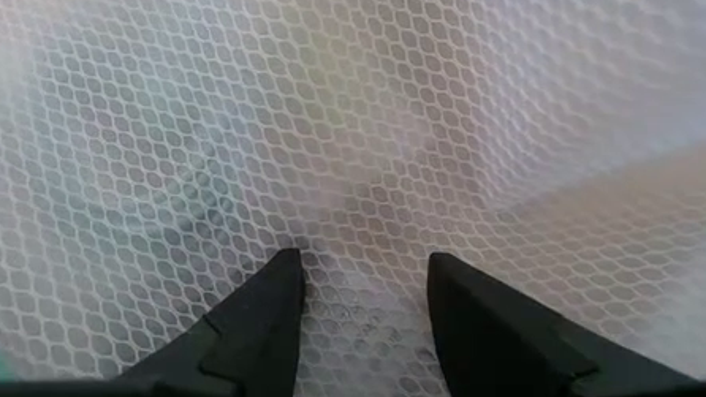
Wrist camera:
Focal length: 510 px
Prompt: what depth is the surface at (451, 321) at
Roughly is fine.
Response: 9 cm

Prompt: Figure out whether the surface at (415, 236) or the surface at (280, 358) is nearer the camera.
Response: the surface at (280, 358)

Prompt: How far from the camera would you say the surface at (72, 294) is? Roughly is fine.
Response: 11 cm

